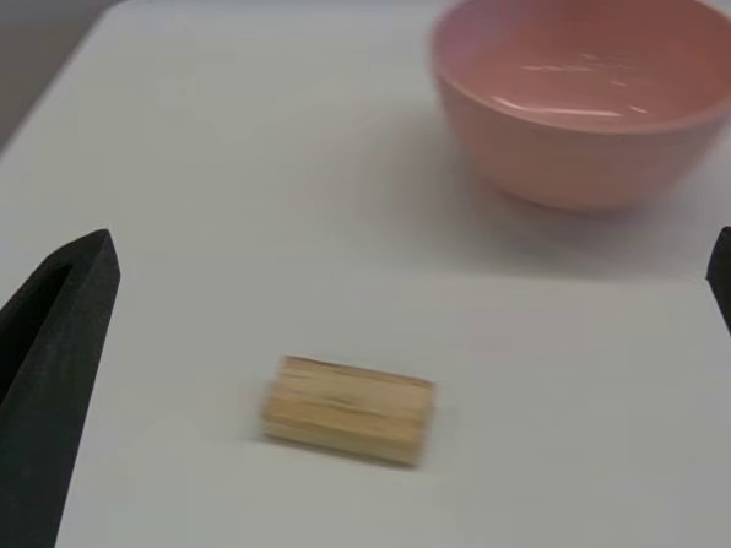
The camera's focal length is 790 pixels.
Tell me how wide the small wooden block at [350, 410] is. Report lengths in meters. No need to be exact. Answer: Roughly 0.03 meters.
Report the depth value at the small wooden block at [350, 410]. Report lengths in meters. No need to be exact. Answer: 0.30 meters, roughly.
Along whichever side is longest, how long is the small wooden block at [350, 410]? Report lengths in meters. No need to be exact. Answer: close to 0.06 meters
